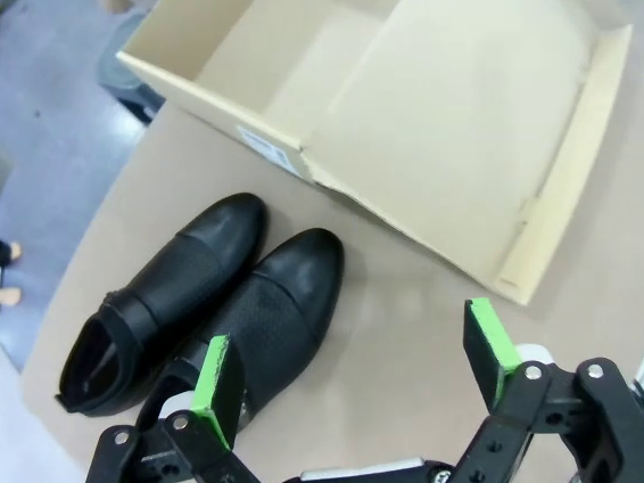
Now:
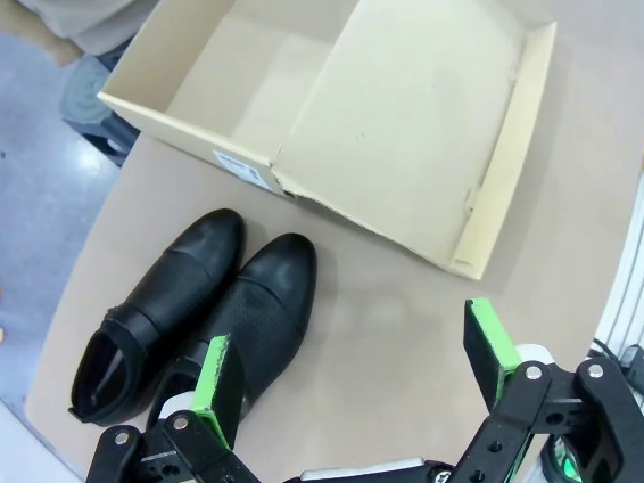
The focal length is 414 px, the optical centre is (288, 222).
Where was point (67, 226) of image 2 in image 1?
[95, 191]
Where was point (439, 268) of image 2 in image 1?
[482, 286]
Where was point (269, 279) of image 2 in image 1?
[287, 279]
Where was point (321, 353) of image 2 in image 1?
[337, 366]
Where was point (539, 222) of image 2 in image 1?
[595, 246]
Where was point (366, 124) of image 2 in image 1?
[418, 113]
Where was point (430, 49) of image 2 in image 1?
[496, 36]
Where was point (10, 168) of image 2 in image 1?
[43, 128]
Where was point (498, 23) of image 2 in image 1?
[569, 18]
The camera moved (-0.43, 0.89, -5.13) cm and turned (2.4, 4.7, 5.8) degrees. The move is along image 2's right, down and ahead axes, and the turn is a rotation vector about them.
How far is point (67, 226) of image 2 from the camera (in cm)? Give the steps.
Match in image 1: (95, 191)
Lens distortion: too large to triangulate
Depth by eye ~ 159.4 cm
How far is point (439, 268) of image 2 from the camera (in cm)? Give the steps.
Match in image 1: (482, 286)
Lens distortion: too large to triangulate
Depth by eye ~ 40.7 cm
